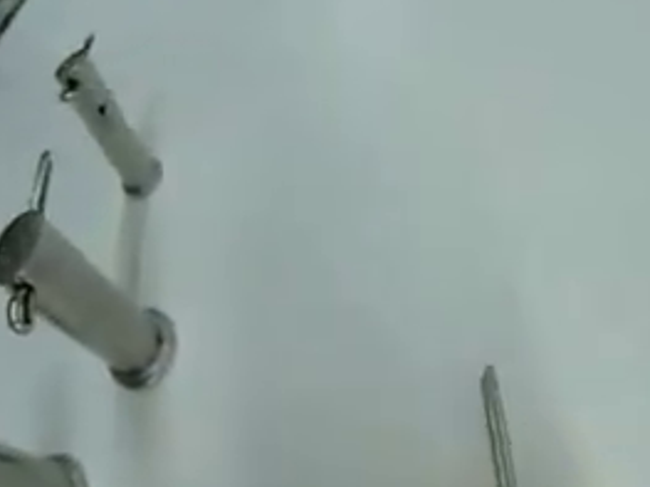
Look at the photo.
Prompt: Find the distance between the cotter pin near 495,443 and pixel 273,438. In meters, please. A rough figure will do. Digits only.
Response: 0.06

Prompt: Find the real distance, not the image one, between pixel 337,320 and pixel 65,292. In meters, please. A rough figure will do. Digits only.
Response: 0.08

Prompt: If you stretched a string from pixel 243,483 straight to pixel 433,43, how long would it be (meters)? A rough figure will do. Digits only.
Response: 0.18

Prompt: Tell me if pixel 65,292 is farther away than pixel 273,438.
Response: no

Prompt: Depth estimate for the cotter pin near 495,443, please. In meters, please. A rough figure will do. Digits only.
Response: 0.12

